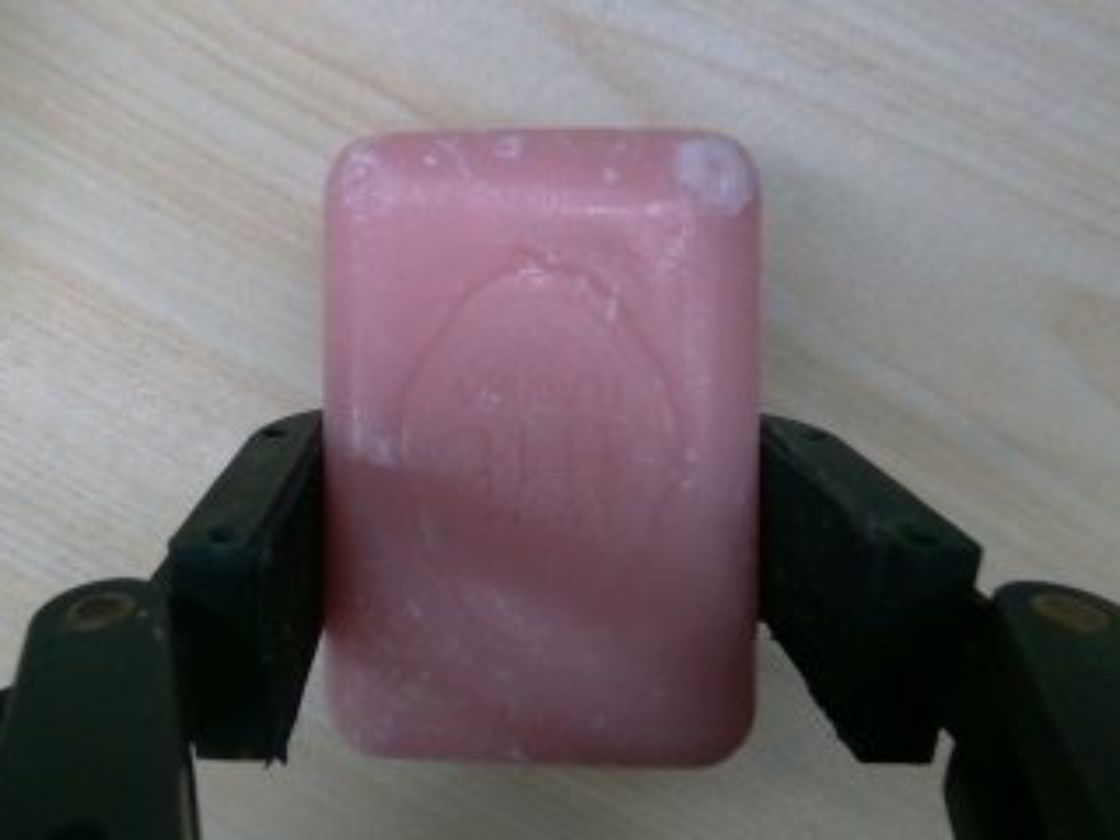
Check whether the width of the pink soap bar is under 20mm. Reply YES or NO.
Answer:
NO
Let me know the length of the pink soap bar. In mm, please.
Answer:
Physically, the pink soap bar is about 68mm in length.
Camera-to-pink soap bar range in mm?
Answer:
The depth of the pink soap bar is 79mm.
